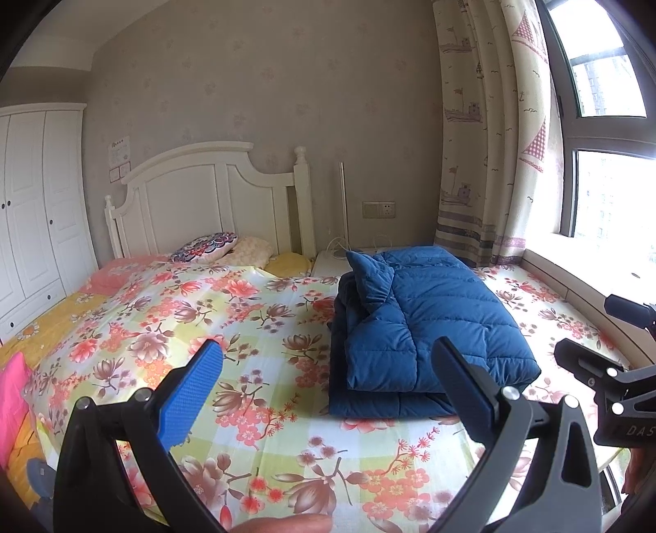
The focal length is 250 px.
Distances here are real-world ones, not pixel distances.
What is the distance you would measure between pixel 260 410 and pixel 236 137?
4.446 feet

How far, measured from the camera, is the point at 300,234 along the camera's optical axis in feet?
4.342

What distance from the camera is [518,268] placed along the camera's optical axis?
612mm

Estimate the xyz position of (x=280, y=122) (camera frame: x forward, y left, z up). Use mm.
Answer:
(1161, 243, 791)

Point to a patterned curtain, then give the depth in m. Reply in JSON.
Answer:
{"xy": [492, 144], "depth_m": 0.661}

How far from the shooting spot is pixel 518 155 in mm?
495

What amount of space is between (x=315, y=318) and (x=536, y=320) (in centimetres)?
46.4

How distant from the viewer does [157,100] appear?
108.7 centimetres

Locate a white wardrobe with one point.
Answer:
(36,204)

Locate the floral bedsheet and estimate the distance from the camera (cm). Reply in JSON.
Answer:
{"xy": [229, 311], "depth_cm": 51.0}

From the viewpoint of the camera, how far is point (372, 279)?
0.358 m

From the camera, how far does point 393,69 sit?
1006mm

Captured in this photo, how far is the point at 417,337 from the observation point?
0.840 ft

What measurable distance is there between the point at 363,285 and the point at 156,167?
1521 millimetres

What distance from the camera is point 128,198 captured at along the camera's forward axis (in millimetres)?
1275

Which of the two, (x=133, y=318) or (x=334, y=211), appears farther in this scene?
(x=334, y=211)

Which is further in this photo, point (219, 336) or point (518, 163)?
point (518, 163)

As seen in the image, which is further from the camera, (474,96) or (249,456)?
(474,96)

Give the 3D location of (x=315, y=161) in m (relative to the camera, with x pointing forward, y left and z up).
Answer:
(1.228, 0.059, 0.574)

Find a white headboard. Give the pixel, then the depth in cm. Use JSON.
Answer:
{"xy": [197, 193], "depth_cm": 126.3}

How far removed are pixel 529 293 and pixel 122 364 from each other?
85.6 centimetres
